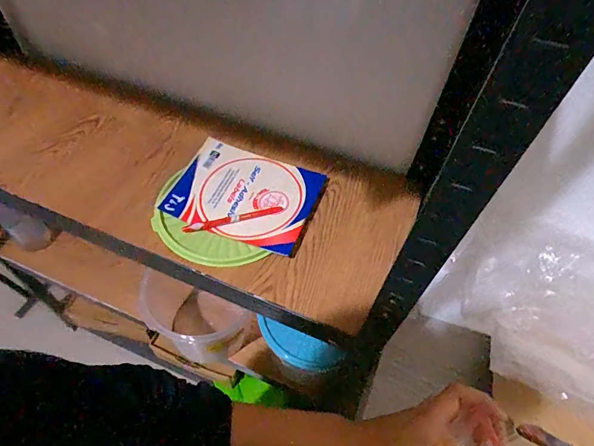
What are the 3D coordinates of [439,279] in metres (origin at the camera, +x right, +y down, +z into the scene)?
(0.232, 0.092, 0.604)

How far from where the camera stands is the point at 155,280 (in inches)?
32.94

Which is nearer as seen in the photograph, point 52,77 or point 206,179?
point 206,179

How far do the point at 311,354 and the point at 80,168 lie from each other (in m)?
0.494

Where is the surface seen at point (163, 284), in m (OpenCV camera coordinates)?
(-0.303, 0.139, 0.847)

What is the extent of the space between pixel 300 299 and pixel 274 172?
0.224m

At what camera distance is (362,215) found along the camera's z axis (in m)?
0.592

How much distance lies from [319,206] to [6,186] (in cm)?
49.2

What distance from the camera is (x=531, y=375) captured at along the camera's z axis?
0.444 metres

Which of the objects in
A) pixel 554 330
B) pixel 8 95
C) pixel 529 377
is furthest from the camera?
pixel 8 95

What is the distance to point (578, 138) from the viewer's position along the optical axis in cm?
48.2

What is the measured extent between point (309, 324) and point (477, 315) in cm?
24.8

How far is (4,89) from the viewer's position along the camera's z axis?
0.687 metres

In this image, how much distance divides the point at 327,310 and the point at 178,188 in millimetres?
299

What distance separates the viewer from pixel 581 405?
427 millimetres

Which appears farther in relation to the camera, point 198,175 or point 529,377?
point 198,175

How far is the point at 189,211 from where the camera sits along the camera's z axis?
0.562 m

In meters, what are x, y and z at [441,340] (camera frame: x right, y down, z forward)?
(0.215, 0.174, 0.553)

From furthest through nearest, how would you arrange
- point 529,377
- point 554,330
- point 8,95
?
point 8,95
point 554,330
point 529,377

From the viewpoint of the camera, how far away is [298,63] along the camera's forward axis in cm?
60.8

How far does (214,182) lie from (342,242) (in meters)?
0.223

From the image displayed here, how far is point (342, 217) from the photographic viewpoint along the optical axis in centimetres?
58.6

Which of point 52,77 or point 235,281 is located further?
point 52,77
